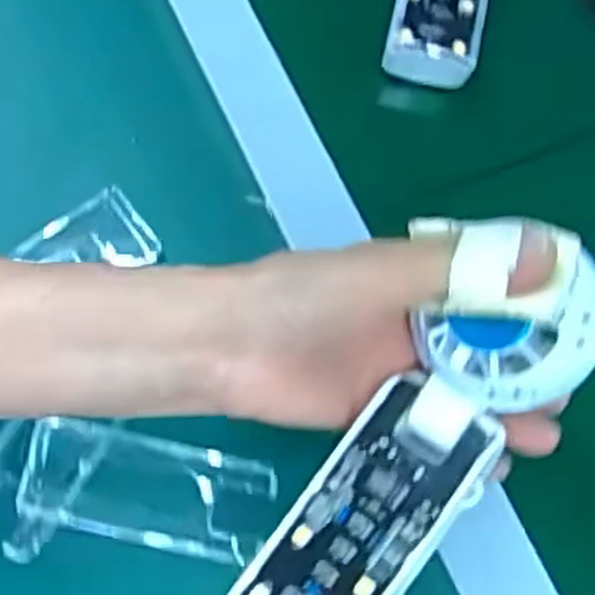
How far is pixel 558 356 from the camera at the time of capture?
0.279 m

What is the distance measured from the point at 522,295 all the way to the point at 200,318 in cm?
10.0

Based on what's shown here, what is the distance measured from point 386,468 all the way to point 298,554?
43 mm

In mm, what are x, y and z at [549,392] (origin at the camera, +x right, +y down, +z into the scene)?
(82, 31, 292)

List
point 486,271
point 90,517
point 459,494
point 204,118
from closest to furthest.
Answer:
1. point 486,271
2. point 459,494
3. point 90,517
4. point 204,118

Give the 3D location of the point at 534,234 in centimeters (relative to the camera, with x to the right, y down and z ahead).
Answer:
(7.0, -1.9, 26.4)

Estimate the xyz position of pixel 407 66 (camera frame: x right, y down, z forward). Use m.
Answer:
(0.056, -0.119, 0.447)

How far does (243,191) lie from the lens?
0.433 m

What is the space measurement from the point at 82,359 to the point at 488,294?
13.0 cm

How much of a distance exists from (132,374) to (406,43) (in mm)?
247

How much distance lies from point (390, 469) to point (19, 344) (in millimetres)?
135

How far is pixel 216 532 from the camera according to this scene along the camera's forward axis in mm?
379

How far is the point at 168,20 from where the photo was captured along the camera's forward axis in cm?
45.6

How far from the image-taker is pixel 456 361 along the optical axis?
0.290 metres

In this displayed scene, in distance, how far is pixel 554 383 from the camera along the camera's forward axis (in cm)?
28.8

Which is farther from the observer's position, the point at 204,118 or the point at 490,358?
the point at 204,118

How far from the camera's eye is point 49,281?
0.924ft

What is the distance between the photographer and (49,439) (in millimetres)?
380

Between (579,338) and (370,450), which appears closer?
(579,338)

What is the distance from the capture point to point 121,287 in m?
0.280

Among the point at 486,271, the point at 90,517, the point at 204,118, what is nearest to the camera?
the point at 486,271

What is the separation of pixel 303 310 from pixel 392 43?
217 mm
